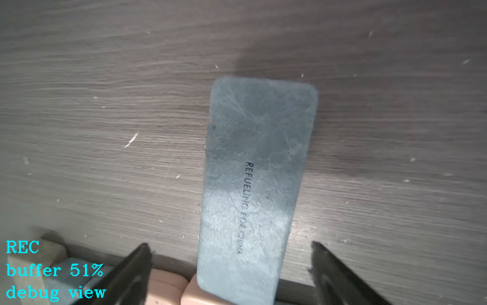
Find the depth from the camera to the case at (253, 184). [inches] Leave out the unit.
4.0

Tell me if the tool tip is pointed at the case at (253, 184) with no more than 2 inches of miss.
yes

